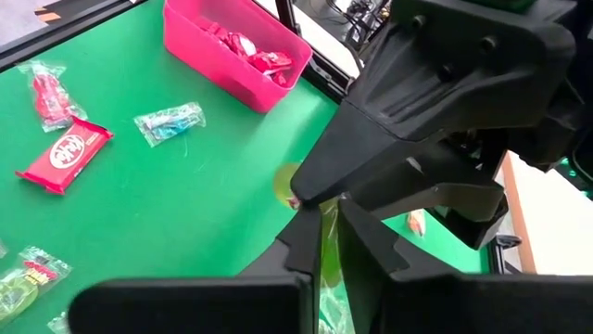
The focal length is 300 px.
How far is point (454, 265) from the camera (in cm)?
49.8
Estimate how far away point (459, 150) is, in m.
0.135
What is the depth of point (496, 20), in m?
0.079
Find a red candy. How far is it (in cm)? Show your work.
Position in the image: (54, 170)
Edge pixels: (39, 183), (90, 122)
Size in the image = sqrt((90 - 39)^2 + (183 - 122)^2) = 80 px
Real size: about 7.1 cm
Distance = focal length * real size / size in the image = 300 * 7.1 / 80 = 26.6 cm
